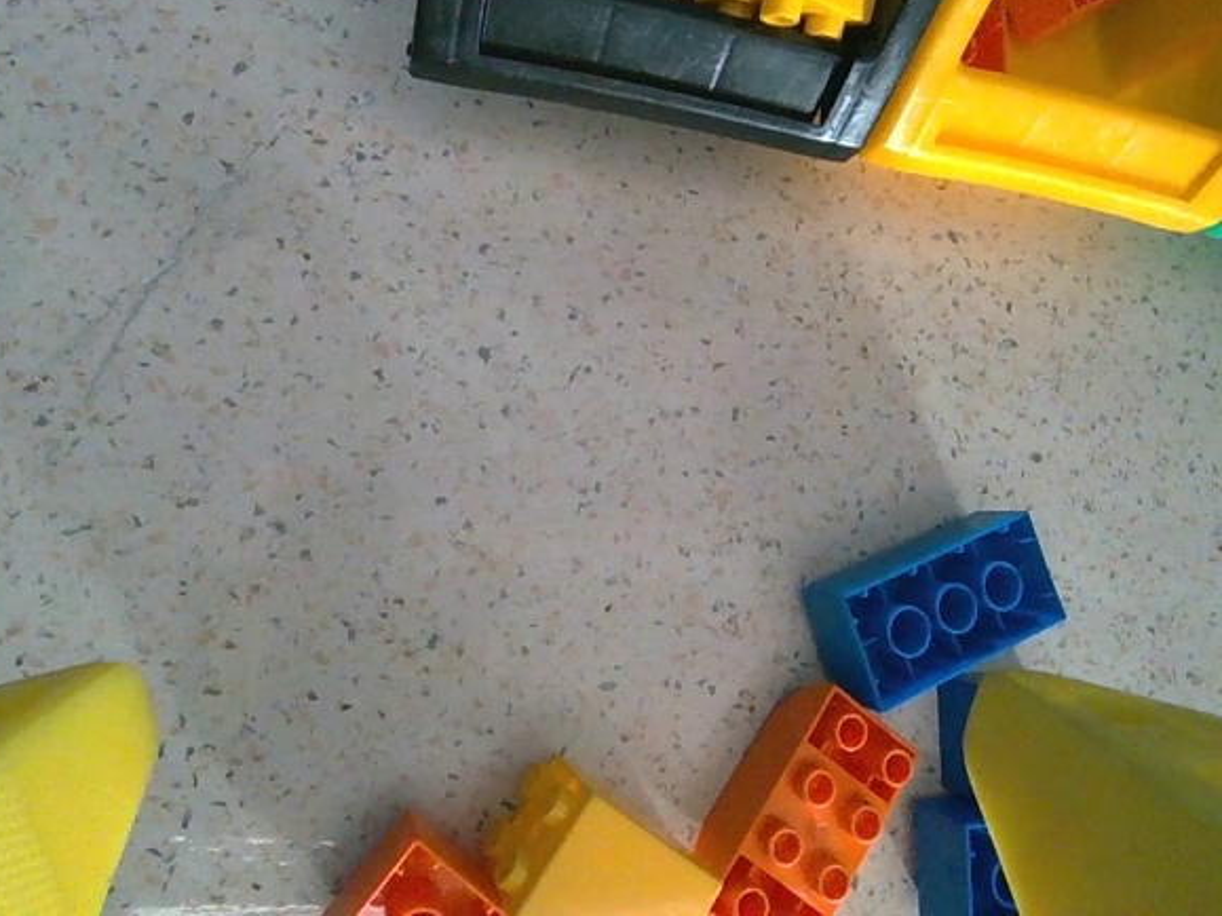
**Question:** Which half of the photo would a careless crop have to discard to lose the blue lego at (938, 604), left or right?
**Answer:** right

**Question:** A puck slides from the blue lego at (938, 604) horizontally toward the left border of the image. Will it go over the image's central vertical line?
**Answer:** yes

